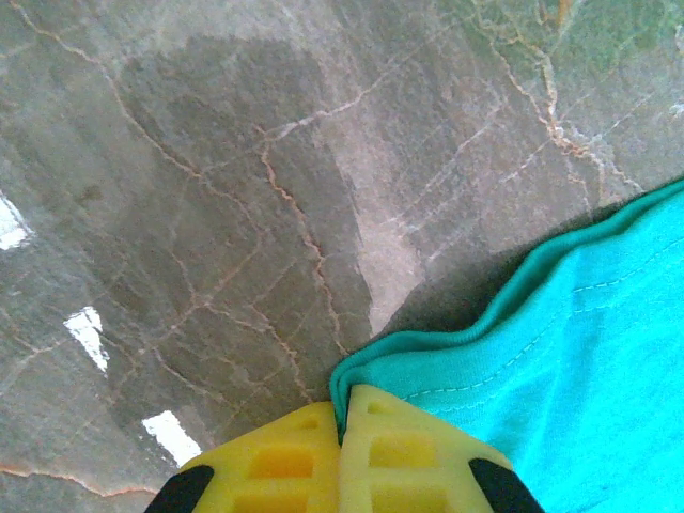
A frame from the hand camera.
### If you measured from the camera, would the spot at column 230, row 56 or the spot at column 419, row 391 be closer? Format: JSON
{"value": "spot at column 230, row 56"}

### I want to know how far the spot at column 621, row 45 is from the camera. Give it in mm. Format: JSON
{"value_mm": 84}

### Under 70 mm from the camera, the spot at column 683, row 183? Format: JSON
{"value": false}

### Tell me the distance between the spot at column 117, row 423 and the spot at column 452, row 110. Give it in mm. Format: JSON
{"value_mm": 91}

